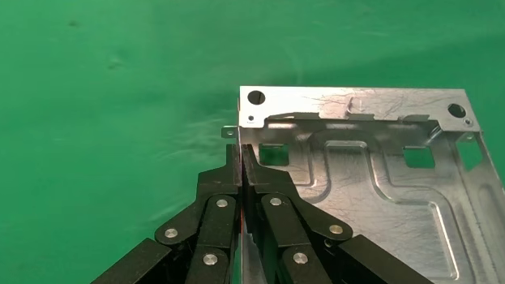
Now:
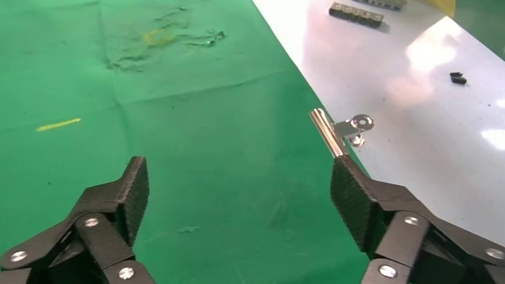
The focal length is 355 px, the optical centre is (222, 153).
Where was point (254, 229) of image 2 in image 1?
out of view
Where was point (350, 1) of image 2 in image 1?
out of view
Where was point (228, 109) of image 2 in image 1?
out of view
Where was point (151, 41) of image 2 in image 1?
out of view
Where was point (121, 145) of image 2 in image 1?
out of view
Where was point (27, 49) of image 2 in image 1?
out of view
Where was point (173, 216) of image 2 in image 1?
out of view
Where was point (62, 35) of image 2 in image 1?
out of view
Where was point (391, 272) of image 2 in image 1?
on the gripper
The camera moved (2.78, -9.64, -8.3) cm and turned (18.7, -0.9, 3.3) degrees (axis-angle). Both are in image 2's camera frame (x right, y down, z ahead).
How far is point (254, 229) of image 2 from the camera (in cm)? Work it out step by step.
Same point in image 1: out of view, so can't triangulate
Depth by eye ~ 33.1 cm
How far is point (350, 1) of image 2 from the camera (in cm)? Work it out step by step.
Same point in image 1: out of view, so can't triangulate
Depth by eye ~ 73.0 cm
